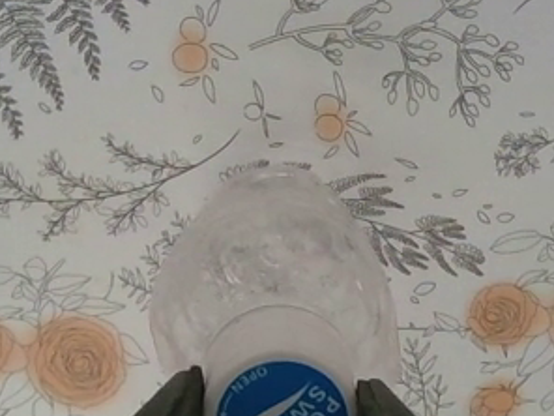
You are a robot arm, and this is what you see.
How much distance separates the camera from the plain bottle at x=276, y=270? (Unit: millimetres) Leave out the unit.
176
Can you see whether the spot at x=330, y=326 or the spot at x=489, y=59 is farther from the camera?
spot at x=489, y=59
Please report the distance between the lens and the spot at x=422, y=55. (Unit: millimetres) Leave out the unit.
285
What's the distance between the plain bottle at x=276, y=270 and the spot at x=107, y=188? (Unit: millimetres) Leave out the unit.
133
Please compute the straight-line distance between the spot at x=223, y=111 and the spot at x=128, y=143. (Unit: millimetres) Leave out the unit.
39
